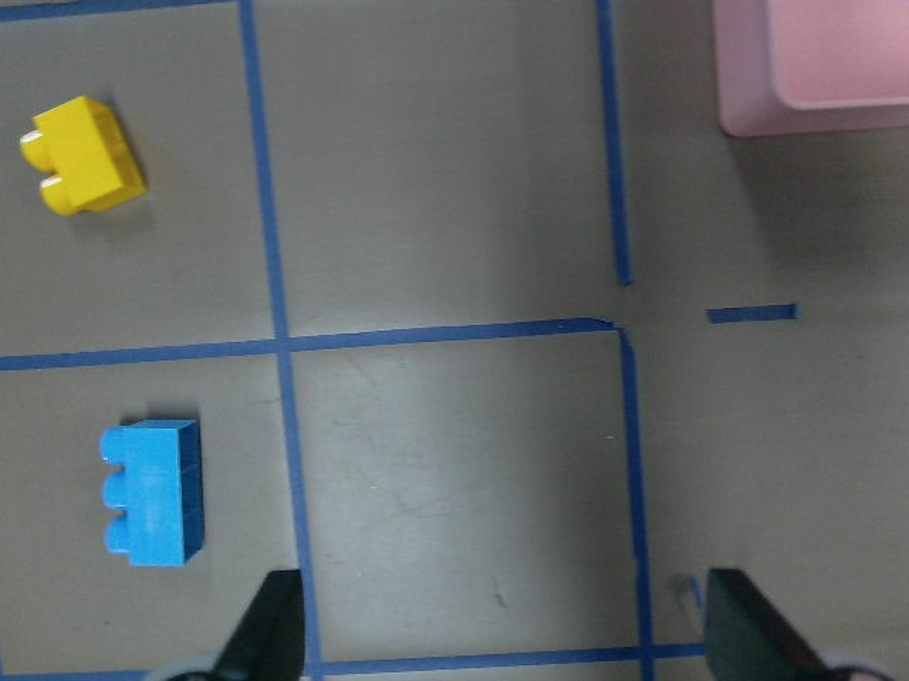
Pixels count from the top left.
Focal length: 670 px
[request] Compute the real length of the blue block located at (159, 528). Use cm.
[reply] The length of the blue block located at (159, 528) is about 10 centimetres.
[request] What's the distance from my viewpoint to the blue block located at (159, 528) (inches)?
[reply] The distance between the lens and the blue block located at (159, 528) is 18 inches.
